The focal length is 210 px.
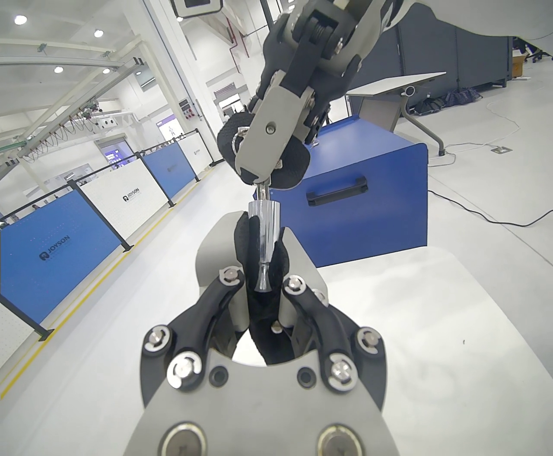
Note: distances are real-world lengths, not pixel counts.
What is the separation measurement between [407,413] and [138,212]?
3985 millimetres

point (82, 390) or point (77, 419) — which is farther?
point (82, 390)

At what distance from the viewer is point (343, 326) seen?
7.9 cm

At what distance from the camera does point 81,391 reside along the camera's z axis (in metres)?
1.267

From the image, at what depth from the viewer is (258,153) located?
11.3 centimetres

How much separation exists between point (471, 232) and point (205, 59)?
760.9 cm

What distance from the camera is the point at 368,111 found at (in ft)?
7.544

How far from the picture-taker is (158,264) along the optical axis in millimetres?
2312

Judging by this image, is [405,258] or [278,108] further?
[405,258]

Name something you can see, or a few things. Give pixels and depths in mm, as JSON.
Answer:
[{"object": "lock", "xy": [264, 228], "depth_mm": 121}, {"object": "blue cabinet", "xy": [367, 195], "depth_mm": 483}, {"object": "key", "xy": [262, 189], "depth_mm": 127}]

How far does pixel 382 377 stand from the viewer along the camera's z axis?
0.212 feet

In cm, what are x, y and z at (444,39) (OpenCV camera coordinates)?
(271.4, -289.8, 275.4)

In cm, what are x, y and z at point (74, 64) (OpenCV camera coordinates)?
(-401.5, -353.0, 391.5)

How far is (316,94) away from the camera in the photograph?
10.8cm

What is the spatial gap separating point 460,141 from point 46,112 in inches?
322.89

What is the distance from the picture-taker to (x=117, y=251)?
3026 millimetres

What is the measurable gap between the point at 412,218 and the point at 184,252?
2.211 m

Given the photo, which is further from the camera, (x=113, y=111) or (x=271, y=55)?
(x=113, y=111)
